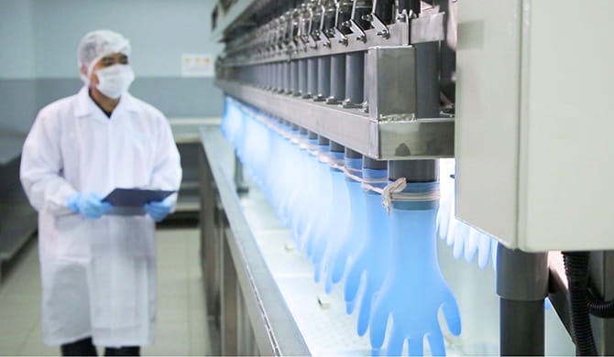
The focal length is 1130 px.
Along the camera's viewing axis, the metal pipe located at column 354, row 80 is 2.71 m out.
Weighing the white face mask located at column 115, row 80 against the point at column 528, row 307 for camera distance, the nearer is the point at column 528, row 307.
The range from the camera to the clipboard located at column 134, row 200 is 4.31 m.
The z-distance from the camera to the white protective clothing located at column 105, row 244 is 4.42 m.
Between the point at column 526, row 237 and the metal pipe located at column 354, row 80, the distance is 0.75 m.
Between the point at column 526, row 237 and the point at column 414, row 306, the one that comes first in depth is the point at column 526, row 237.
